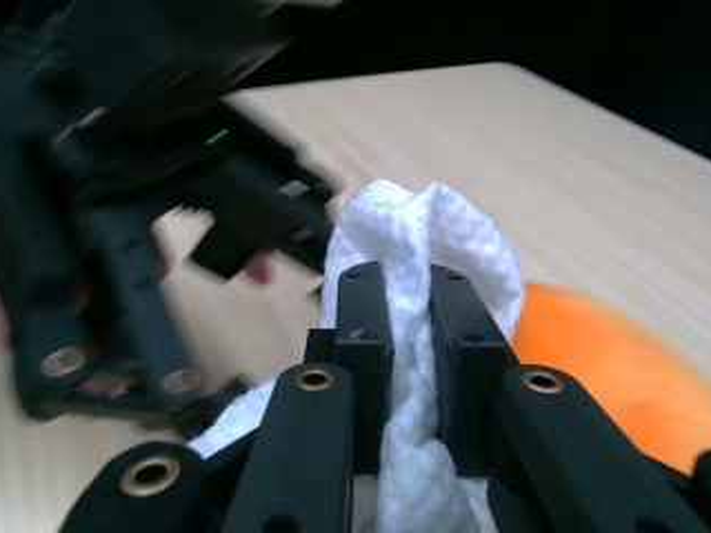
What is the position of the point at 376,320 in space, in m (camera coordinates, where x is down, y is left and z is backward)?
(0.009, -0.003, -0.080)

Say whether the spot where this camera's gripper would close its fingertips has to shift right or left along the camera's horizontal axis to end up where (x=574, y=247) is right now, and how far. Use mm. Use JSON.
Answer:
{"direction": "right", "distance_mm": 144}

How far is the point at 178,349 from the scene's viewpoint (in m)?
0.104

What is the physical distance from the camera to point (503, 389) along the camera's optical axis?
0.068 metres

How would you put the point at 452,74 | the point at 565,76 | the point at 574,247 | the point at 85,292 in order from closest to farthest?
the point at 85,292 → the point at 574,247 → the point at 452,74 → the point at 565,76

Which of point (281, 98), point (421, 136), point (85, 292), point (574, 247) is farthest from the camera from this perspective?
point (281, 98)

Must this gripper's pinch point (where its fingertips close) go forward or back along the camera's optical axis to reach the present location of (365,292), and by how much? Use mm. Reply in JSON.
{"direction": "back", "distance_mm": 22}

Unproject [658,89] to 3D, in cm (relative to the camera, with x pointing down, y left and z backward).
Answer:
(-53.5, -91.7, -145.9)

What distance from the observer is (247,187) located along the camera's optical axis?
146 millimetres

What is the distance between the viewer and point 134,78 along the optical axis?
0.359ft

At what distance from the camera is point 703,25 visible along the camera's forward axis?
4.383ft

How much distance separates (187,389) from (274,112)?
394 millimetres

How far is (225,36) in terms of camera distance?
0.123m

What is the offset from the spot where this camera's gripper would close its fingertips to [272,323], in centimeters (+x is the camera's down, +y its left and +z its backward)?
(2.4, 5.2, -14.5)

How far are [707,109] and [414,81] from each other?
4.294ft

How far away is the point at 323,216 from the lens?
16.3 centimetres

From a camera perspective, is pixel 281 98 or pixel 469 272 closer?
pixel 469 272

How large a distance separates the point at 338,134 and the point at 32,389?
0.373m

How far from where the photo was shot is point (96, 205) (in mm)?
113

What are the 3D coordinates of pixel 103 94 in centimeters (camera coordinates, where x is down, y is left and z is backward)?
(-4.0, 5.9, -11.1)

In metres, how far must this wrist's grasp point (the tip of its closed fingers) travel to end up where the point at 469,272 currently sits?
0.021

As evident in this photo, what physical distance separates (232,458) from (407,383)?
33 mm

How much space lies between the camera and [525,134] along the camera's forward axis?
1.555 ft

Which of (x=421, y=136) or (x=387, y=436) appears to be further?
(x=421, y=136)

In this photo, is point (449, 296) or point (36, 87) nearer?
point (449, 296)

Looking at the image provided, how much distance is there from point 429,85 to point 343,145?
195 millimetres
